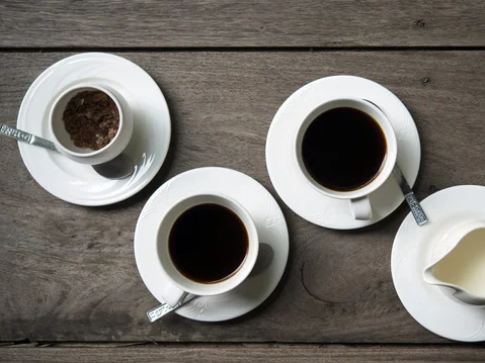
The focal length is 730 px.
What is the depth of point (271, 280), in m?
0.672
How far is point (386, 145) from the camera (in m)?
0.653
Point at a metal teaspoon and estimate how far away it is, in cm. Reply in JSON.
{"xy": [100, 169], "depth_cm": 66.8}
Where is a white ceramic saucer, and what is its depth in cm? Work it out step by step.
Pixel: (294, 176)
Edge pixels: (279, 194), (403, 105)
Apparent span = √((403 − 279)² + (194 − 105)²) = 153 px
Real span ≈ 14.0 cm
Depth = focal length × real span ÷ apparent span = 730 × 14.0 ÷ 153 = 66.8 cm
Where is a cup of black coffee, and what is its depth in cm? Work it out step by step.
Pixel: (346, 151)
Edge pixels: (333, 99), (365, 218)
Apparent span = √((365 − 333)² + (218 − 99)²) = 123 px
Real span ≈ 11.0 cm
Depth = focal length × real span ÷ apparent span = 730 × 11.0 ÷ 123 = 65.3 cm
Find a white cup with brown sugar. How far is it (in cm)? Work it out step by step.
Pixel: (90, 123)
Edge pixels: (51, 107), (130, 140)
Apparent span = √((130 − 51)² + (140 − 107)²) = 86 px
Real span ≈ 7.7 cm
Depth = focal length × real span ÷ apparent span = 730 × 7.7 ÷ 86 = 65.4 cm
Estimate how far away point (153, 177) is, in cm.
67.8
